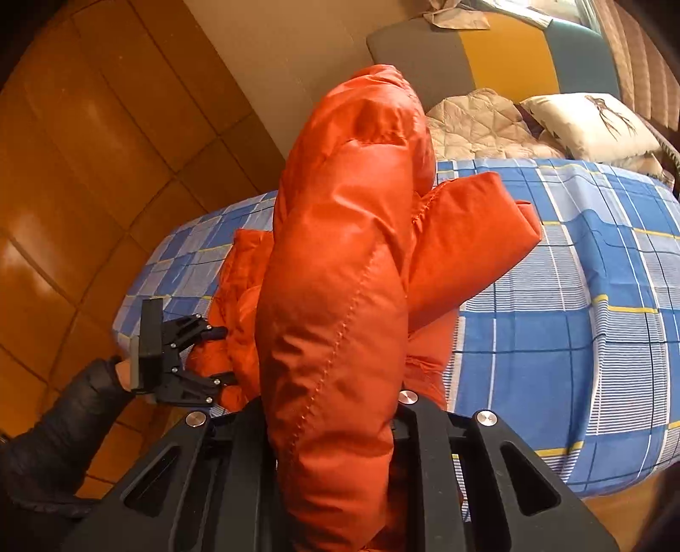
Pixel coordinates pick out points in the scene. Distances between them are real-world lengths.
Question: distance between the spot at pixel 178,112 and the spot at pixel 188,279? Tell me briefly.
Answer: That's roughly 107.3cm.

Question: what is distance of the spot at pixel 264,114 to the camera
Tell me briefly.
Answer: I'd say 144.5cm.

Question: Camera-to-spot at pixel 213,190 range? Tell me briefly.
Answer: It's roughly 127.6cm from the lens.

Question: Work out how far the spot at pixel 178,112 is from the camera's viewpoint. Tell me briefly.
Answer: Somewhere near 97.4cm.

